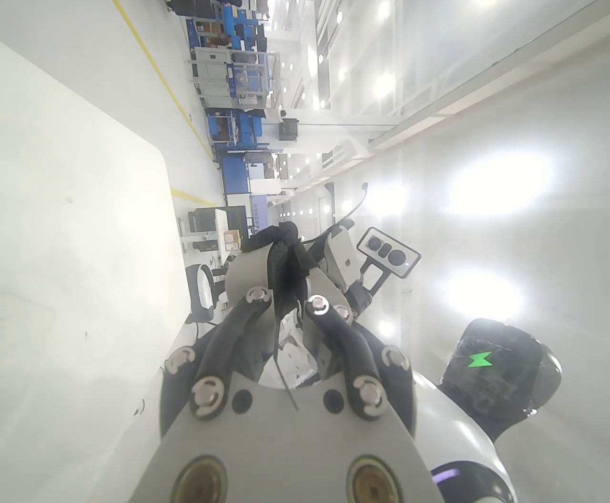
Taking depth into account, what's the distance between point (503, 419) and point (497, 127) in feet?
approx. 14.0 ft
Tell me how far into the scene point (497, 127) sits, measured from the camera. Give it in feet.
approx. 10.2 ft
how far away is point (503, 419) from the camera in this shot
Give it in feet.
approx. 1.5 ft
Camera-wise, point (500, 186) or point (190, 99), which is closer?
point (500, 186)
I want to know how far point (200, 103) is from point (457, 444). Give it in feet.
approx. 20.5 ft
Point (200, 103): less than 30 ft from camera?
yes
